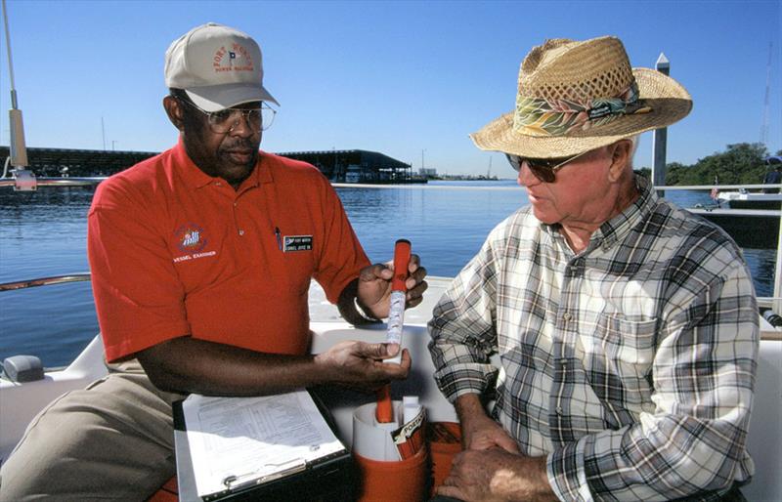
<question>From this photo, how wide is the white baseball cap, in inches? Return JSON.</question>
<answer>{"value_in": 6.6}</answer>
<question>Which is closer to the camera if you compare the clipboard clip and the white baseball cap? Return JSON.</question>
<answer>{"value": "clipboard clip"}</answer>
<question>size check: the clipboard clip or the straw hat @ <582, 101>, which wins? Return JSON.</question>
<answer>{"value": "straw hat"}</answer>
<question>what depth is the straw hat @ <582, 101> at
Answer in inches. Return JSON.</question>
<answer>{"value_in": 40.3}</answer>
